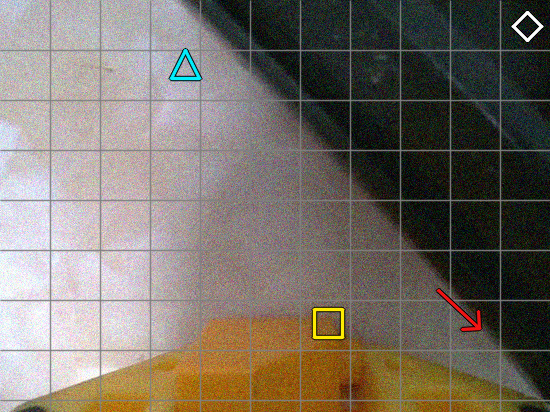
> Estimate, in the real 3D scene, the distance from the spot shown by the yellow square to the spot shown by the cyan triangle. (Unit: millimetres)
I'd say 72 mm.
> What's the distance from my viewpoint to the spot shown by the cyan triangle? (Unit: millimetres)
Around 101 mm.
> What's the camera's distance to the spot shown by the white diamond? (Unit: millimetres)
I'd say 90 mm.
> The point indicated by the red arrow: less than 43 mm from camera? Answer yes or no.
No
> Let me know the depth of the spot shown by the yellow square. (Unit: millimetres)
Approximately 90 mm.
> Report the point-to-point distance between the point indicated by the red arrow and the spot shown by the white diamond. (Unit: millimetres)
70 mm or so.
